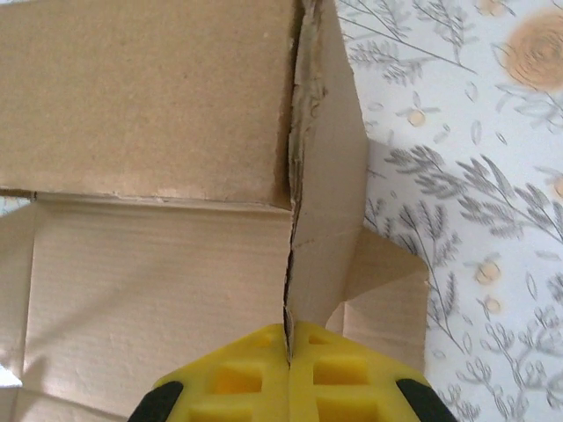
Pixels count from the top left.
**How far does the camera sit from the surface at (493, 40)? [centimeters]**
It's about 19.9 cm away.

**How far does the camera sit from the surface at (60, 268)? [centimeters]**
It's about 27.9 cm away.

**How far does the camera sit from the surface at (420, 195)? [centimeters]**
It's about 20.7 cm away.

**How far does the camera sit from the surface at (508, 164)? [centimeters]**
It's about 19.5 cm away.

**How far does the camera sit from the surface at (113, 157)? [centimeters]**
It's about 7.4 cm away.

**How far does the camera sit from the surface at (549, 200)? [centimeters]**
It's about 18.8 cm away.

